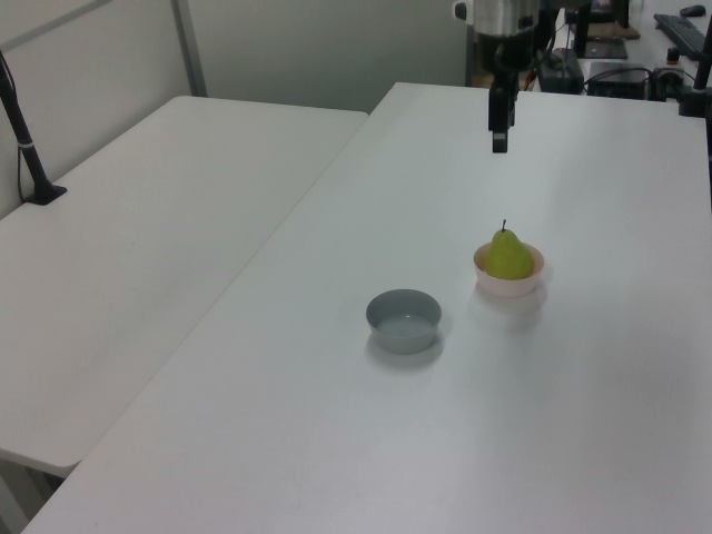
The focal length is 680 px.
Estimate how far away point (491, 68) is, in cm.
94.2
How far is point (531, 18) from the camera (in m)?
0.898
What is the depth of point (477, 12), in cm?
91.0
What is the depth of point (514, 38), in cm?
93.1
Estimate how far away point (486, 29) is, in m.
0.909
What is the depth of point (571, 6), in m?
0.795
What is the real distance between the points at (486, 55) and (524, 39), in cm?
5.3
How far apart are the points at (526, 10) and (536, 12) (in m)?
0.024
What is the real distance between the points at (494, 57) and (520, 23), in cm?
5.6
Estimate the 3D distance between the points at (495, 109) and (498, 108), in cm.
0.5
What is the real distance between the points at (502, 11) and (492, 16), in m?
0.015
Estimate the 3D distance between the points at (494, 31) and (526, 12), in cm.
4.6
